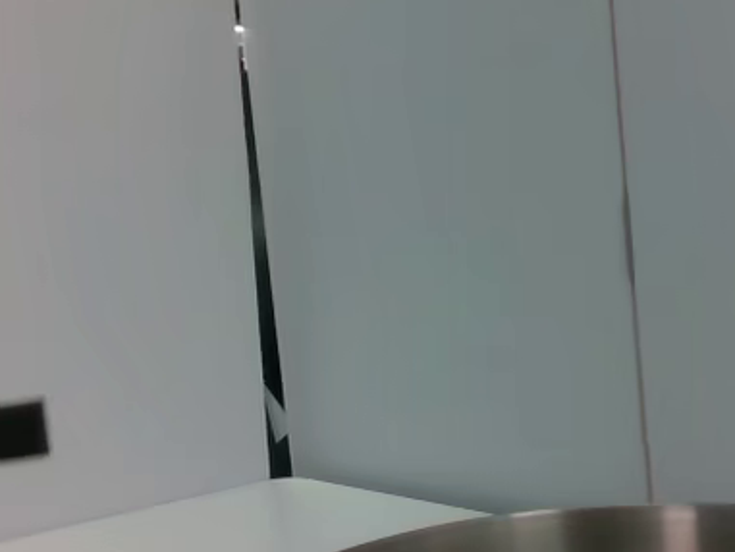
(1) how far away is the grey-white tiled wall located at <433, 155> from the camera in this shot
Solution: Approximately 32 in
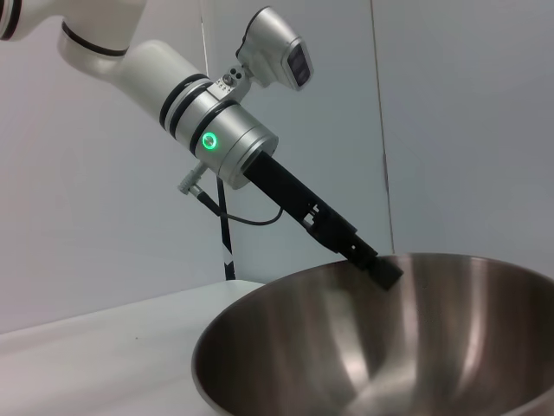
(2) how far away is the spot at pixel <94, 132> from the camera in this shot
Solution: Approximately 35 in
